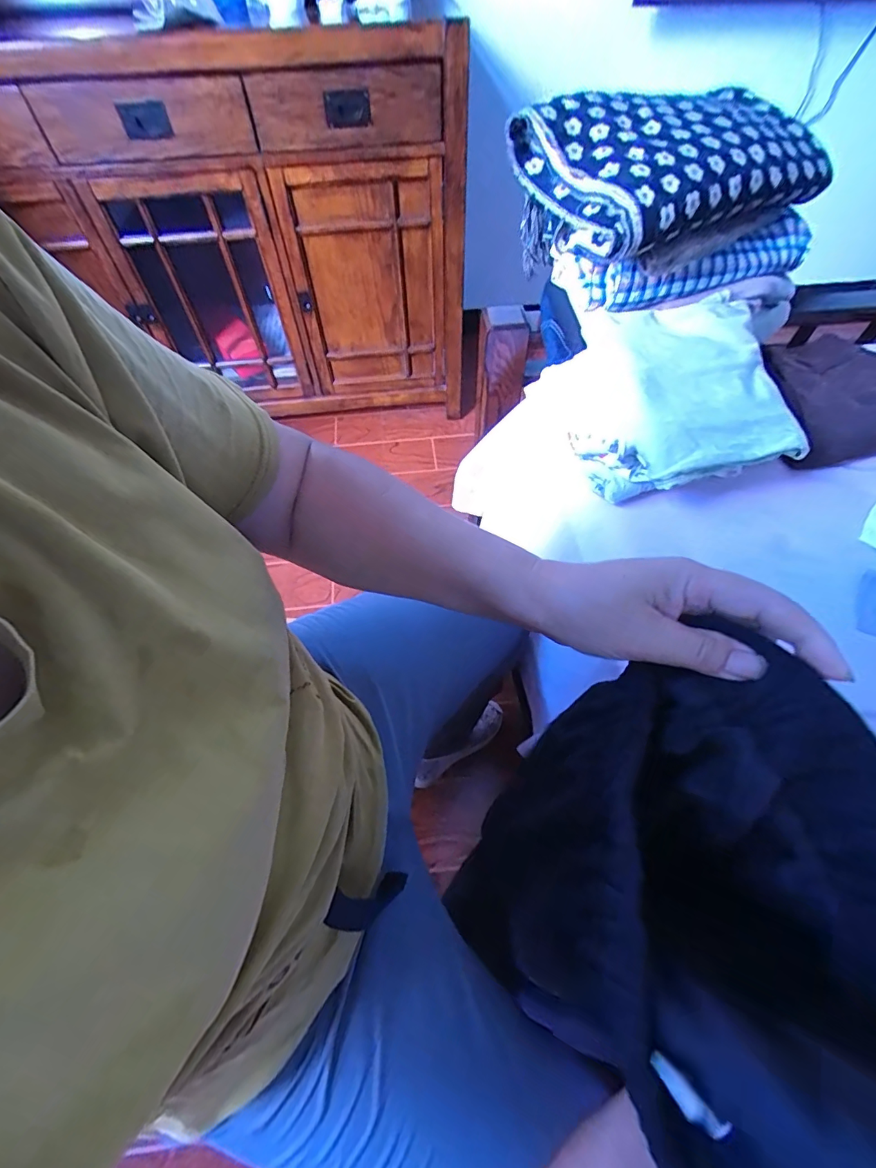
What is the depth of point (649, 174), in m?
0.478
